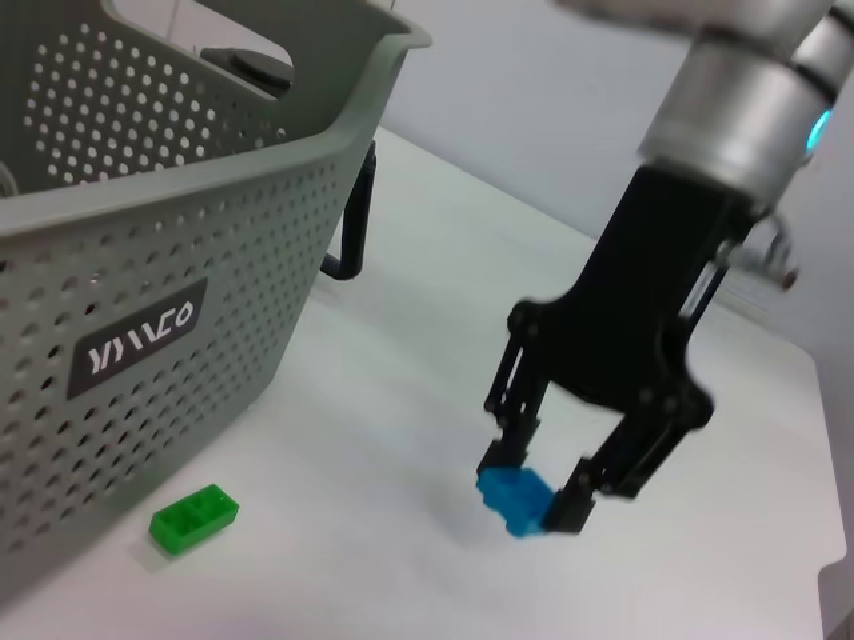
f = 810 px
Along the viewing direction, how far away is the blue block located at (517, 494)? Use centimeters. 35.5
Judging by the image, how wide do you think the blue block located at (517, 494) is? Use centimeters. 3.2
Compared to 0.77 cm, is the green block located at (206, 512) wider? Yep
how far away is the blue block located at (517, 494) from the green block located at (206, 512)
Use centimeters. 13.1
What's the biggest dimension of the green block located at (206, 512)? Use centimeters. 3.3
